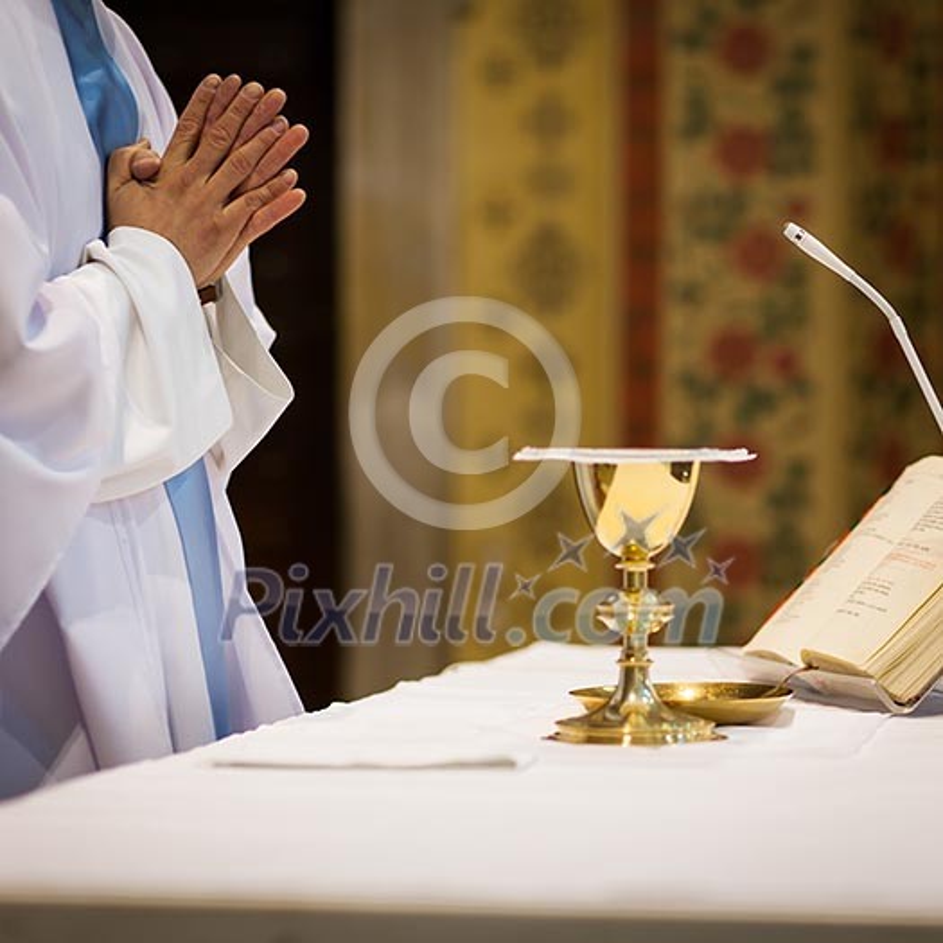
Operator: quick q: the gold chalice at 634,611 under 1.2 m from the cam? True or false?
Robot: False.
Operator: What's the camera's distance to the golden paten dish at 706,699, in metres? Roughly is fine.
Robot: 2.12 m.
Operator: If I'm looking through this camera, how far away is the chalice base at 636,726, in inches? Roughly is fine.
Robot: 79 in.
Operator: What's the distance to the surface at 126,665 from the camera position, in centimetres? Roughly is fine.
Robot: 222 cm.
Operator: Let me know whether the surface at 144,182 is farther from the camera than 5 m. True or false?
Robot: False.
